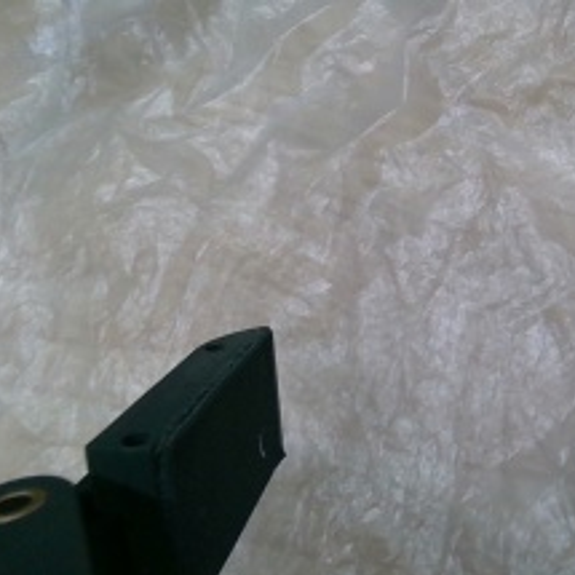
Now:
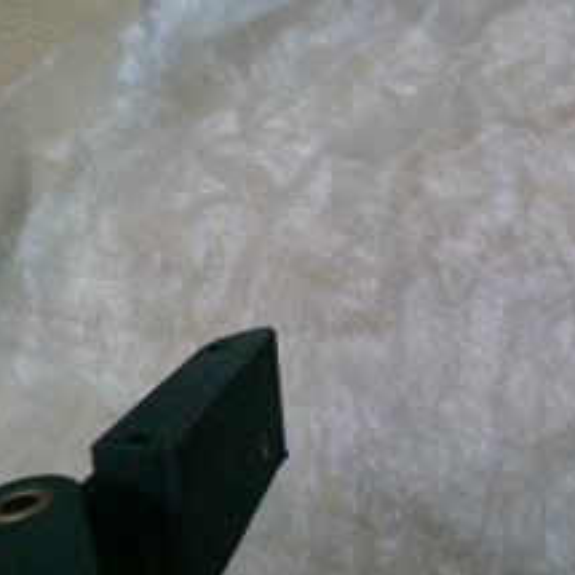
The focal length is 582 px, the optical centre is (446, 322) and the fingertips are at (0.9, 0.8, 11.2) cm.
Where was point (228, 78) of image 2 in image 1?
[160, 53]
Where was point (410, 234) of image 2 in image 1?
[364, 229]
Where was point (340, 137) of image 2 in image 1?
[289, 121]
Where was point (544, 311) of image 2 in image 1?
[510, 316]
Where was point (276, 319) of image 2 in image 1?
[216, 327]
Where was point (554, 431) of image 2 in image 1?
[522, 453]
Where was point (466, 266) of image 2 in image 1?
[425, 265]
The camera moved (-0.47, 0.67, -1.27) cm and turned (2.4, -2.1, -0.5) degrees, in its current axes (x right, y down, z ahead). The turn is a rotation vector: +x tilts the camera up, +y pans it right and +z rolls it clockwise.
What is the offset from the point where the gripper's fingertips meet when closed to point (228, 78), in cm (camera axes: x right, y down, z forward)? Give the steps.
Match in image 1: (160, 53)
Lens distortion: small
Corrected for the turn = (160, 53) rotated by (-2.4, 2.1, 0.5) degrees = (193, 84)
Disparity in x = 193 - 228 = -35 px
Pixels from centre = 193 - 446 = -253 px
Depth = (focal length * move right - pixels from centre * move ahead) / disparity = (582 * (-0.47) - (-253) * (-1.27)) / (-35) = (-273.54 - 321.31) / (-35) = -594.85 / (-35) = 17.0 cm
Right of the camera = (x - centre x) * depth / focal length = (228 - 446) * 17.0 / 582 = -6.4 cm
Down from the camera = (y - centre y) * depth / focal length = (78 - 322) * 17.0 / 582 = -7.1 cm
From the fingertips = (right, down, depth) - fingertips = (-6.4, -7.1, 17.0) - (0.9, 0.8, 11.2) = (-7.3, -7.9, 5.8) cm
Between the fingers? no
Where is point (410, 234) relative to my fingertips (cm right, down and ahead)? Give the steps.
Match in image 1: (364, 229)
Lens distortion: small
Corrected for the turn = (364, 229) rotated by (-2.4, 2.1, 0.5) degrees = (387, 254)
Disparity in x = 387 - 410 = -23 px
Pixels from centre = 387 - 446 = -59 px
Depth = (focal length * move right - pixels from centre * move ahead) / disparity = (582 * (-0.47) - (-59) * (-1.27)) / (-23) = (-273.54 - 74.93) / (-23) = -348.47 / (-23) = 15.2 cm
Right of the camera = (x - centre x) * depth / focal length = (410 - 446) * 15.2 / 582 = -0.9 cm
Down from the camera = (y - centre y) * depth / focal length = (234 - 322) * 15.2 / 582 = -2.3 cm
From the fingertips = (right, down, depth) - fingertips = (-0.9, -2.3, 15.2) - (0.9, 0.8, 11.2) = (-1.8, -3.1, 4.0) cm
Between the fingers? no
